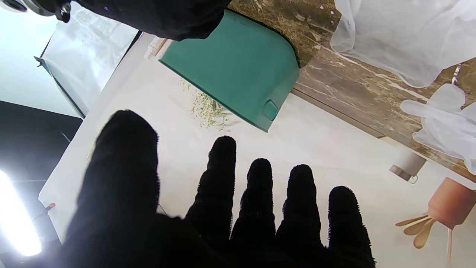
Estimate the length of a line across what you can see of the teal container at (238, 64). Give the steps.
Physical span ~ 14.2 cm
Edges: (212, 97), (258, 23)
Span in the image = sqrt((258 - 212)**2 + (97 - 23)**2) = 87 px
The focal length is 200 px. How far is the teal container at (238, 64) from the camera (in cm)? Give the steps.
Distance from the camera = focal length * physical span / span in the image = 200 * 14.2 / 87 = 32.6 cm
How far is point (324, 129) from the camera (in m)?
0.616
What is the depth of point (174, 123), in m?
0.862
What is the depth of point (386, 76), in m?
0.261
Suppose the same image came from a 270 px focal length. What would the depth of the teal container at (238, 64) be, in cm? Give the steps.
Distance from the camera = focal length * physical span / span in the image = 270 * 14.2 / 87 = 44.1 cm
